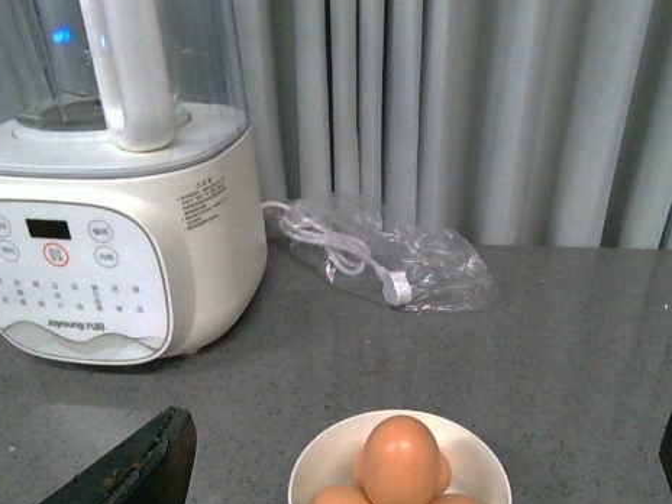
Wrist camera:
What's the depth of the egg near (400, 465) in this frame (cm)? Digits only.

28.3

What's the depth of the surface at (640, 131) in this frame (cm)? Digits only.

62.2

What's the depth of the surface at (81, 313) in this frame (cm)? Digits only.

42.7

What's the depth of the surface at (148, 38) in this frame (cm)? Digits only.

37.2

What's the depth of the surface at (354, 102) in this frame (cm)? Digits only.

61.4

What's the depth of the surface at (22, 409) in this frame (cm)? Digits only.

43.5

